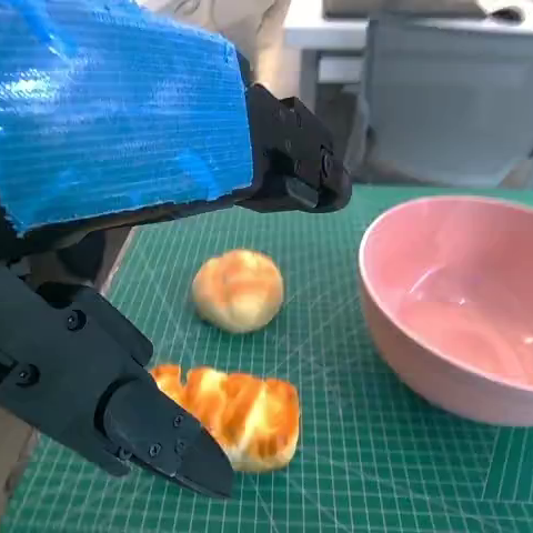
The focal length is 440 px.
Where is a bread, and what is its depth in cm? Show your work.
Location: (238, 285)
Opposite edges: (192, 291), (283, 291)
Apparent size = 283 − 192 = 91 px
Real size ≈ 7.8 cm
Depth = focal length × real size / apparent size = 440 × 7.8 / 91 = 37.7 cm
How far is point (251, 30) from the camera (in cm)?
296.7
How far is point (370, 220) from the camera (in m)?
0.51
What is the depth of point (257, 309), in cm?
35.9
